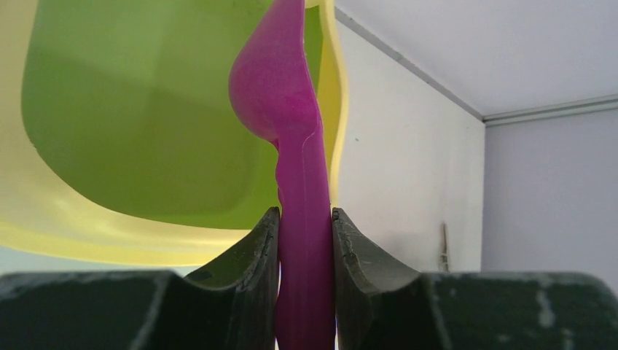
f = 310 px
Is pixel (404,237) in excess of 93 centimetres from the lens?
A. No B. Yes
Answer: A. No
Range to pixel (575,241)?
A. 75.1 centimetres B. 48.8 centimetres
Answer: A. 75.1 centimetres
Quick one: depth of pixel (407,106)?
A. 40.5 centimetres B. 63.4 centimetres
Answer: B. 63.4 centimetres
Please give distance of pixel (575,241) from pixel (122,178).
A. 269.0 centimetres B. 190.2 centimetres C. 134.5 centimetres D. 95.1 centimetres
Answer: D. 95.1 centimetres
